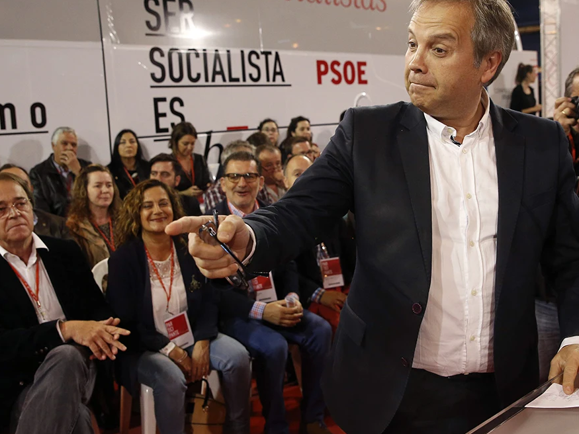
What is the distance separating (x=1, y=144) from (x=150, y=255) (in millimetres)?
1770

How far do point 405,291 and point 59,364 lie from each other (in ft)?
5.86

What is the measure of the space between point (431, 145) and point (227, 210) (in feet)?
8.32

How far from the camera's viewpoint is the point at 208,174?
5.48 m

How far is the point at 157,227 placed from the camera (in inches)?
130

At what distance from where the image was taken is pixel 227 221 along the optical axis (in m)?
1.17

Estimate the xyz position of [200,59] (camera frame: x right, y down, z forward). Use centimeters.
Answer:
(-71, -127, 527)

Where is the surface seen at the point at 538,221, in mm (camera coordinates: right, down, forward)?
(568, 10, 1441)

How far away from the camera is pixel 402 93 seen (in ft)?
22.2

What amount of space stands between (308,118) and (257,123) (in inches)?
23.1

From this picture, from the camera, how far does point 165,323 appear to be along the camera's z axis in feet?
10.5

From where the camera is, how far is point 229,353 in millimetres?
3266

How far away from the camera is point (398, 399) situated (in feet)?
4.72

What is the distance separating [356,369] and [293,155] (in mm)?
3182

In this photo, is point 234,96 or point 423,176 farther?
point 234,96

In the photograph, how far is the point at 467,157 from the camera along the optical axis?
1455 mm

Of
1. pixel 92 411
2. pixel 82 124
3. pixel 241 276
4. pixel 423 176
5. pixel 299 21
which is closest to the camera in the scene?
pixel 241 276

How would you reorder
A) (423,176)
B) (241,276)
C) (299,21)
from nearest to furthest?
(241,276), (423,176), (299,21)

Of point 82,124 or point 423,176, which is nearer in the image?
point 423,176

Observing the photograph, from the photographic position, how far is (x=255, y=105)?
566cm

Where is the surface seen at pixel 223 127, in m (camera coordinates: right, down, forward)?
(-0.55, -0.76, 5.51)

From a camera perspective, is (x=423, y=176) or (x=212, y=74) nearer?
(x=423, y=176)

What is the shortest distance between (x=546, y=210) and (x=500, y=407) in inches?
18.8
